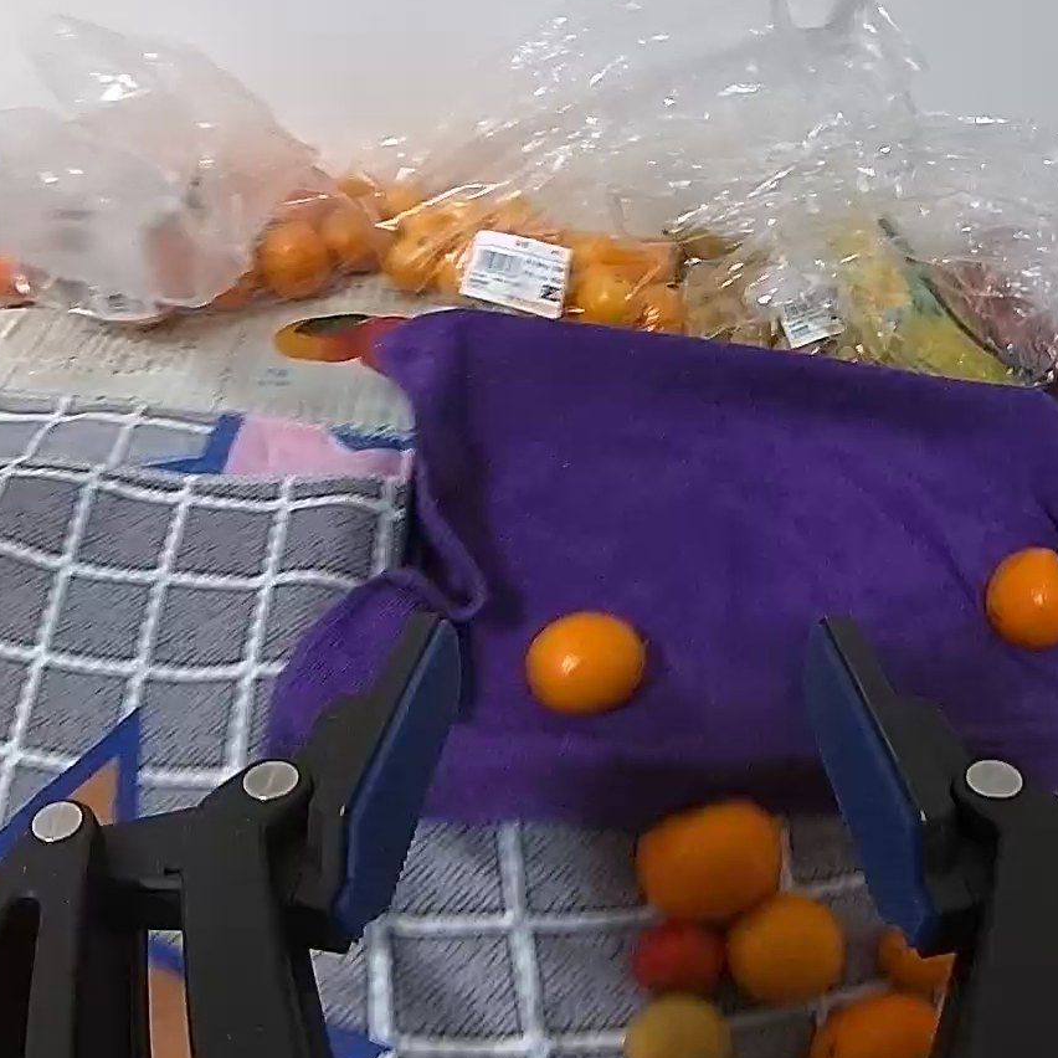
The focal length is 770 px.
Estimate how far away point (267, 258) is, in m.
0.360
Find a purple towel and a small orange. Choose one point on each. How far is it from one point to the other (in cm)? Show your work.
Purple towel: pixel (745, 519), depth: about 31.7 cm
Small orange: pixel (586, 662), depth: about 22.2 cm
Gap in the image plane: about 6.9 cm
Depth gap = 31.7 - 22.2 = 9.5 cm
Distance = sqrt(gap in the image plane^2 + depth gap^2) = sqrt(6.9^2 + 9.5^2) = 11.7 cm
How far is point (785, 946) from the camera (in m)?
0.167
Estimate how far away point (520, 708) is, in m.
0.230
